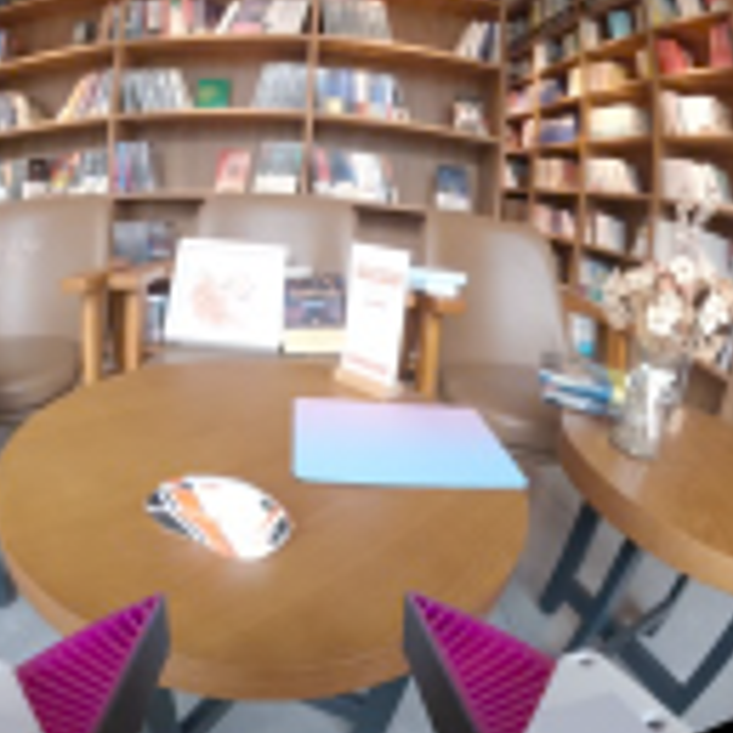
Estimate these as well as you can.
Query: Range to pixel column 127, row 491 (inches)? Digits only.
Result: 16.4
Query: What's the camera's distance to pixel column 701, row 519 (inches)? Digits only.
Result: 19.3
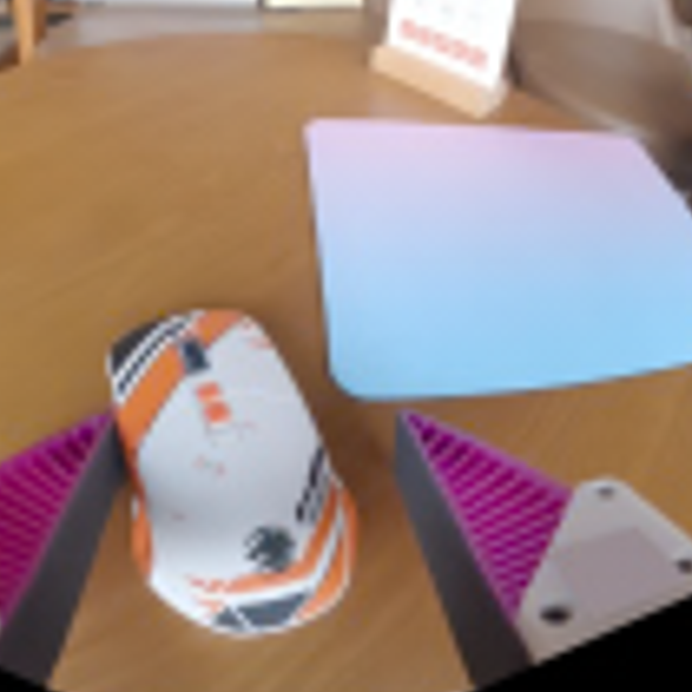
Query: Range to pixel column 497, row 550 (inches)? Digits only.
Result: 4.0
Query: What's the camera's distance to pixel column 293, row 56 (inches)? Digits only.
Result: 16.5
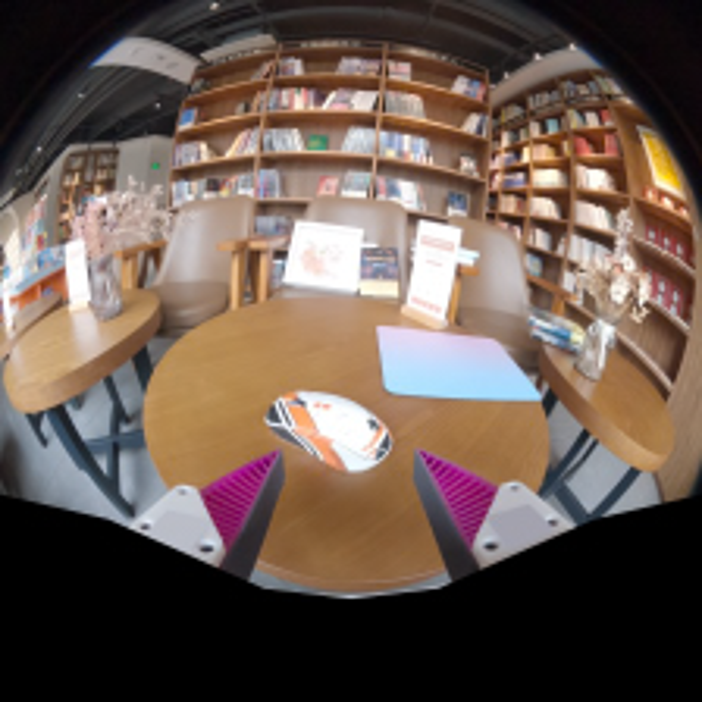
Query: Range to pixel column 390, row 202 (inches)? Digits only.
Result: 43.1
Query: What's the camera's distance to pixel column 396, row 126 (inches)? Digits only.
Result: 60.3
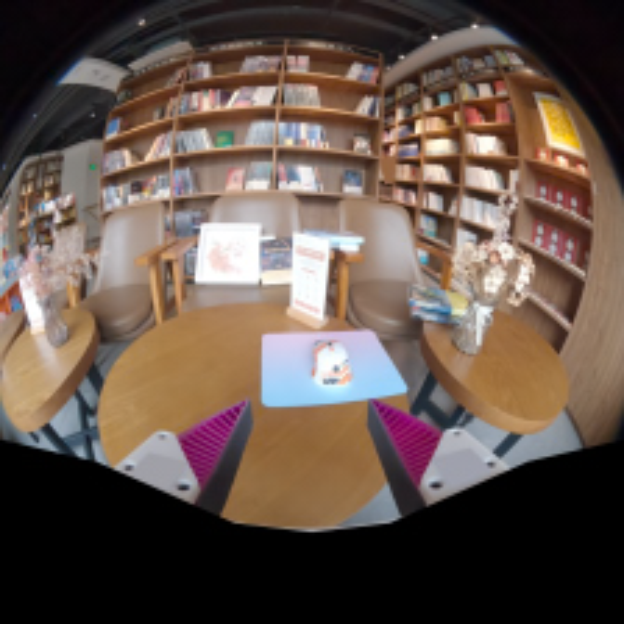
Query: Range to pixel column 396, row 168 (inches)? Digits only.
Result: 121.7
Query: What's the camera's distance to pixel column 449, row 288 (inches)? Digits only.
Result: 43.3
